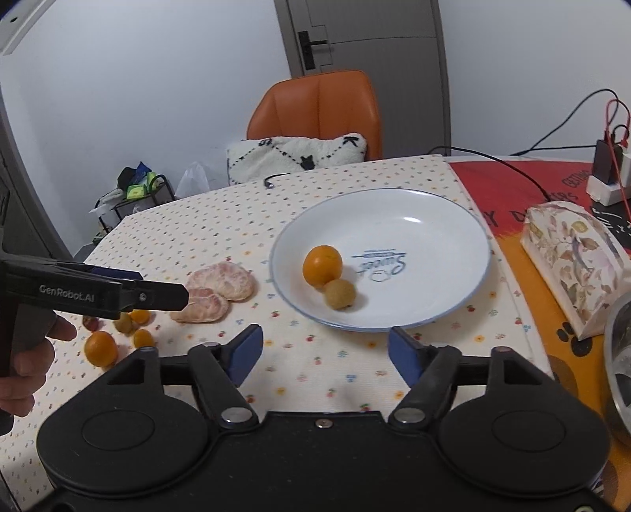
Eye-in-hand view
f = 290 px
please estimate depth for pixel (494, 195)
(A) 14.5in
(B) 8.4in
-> A
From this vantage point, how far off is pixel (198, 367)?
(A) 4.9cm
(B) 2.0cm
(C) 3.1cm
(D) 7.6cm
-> D
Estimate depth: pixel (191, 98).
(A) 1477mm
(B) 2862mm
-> A
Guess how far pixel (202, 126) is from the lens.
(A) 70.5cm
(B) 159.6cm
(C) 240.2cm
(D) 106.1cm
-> B
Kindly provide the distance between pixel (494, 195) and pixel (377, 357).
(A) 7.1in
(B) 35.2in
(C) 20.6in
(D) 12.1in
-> D
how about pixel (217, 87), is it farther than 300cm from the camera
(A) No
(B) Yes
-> A
